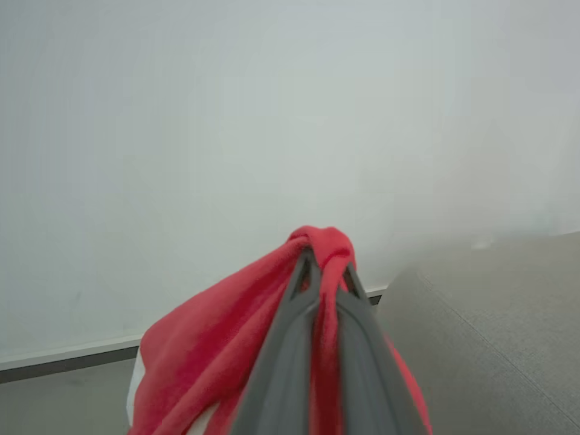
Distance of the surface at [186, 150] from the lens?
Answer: 56.6 centimeters.
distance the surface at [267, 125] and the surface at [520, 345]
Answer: 57.3 centimeters.
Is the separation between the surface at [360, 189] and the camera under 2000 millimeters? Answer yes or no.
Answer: Yes.
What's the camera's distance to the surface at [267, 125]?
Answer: 59.3 centimeters.
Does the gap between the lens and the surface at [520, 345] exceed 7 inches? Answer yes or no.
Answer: Yes.
